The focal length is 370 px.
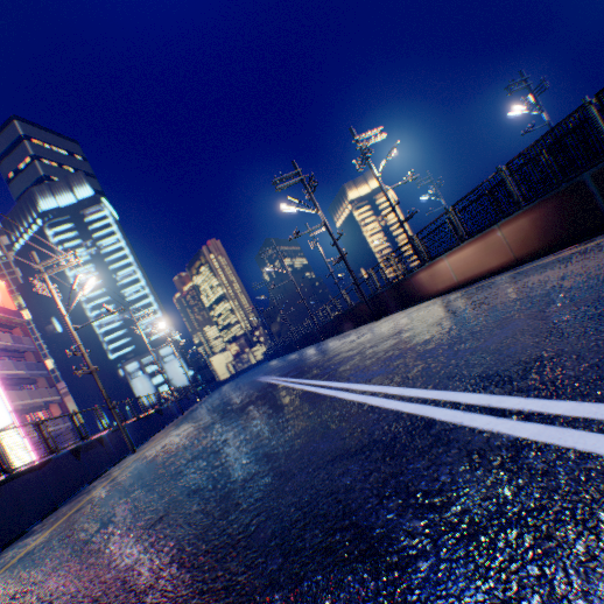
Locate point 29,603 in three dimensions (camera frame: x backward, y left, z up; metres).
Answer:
(-3.32, 2.54, -2.82)

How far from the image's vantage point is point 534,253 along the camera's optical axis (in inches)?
394

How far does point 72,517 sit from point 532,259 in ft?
40.2

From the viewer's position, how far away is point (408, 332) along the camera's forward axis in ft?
28.0

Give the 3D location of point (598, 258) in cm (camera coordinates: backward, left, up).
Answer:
(-572, -456, 64)

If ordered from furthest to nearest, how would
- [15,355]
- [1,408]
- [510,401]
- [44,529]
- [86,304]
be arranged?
[86,304] > [15,355] > [1,408] > [44,529] > [510,401]

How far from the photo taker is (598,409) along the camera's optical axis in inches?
71.7

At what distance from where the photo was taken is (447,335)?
19.2ft

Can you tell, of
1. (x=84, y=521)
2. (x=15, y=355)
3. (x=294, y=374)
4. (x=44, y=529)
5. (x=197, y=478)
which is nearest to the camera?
(x=197, y=478)

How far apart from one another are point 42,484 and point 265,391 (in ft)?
22.1

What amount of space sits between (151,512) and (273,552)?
120 inches

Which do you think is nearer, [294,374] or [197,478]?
[197,478]

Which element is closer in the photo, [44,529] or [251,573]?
[251,573]

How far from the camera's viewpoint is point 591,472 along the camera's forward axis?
1424mm

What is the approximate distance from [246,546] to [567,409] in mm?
2064

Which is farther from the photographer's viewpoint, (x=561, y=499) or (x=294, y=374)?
(x=294, y=374)

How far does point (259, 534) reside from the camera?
2.35 m

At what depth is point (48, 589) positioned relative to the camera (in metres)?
3.44

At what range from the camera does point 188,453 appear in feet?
25.0

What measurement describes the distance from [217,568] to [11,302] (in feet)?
167

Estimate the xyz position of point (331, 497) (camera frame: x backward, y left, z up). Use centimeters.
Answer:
(-235, -20, -129)

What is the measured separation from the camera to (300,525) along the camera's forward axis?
7.20 feet

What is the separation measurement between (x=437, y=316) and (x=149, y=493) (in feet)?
22.6
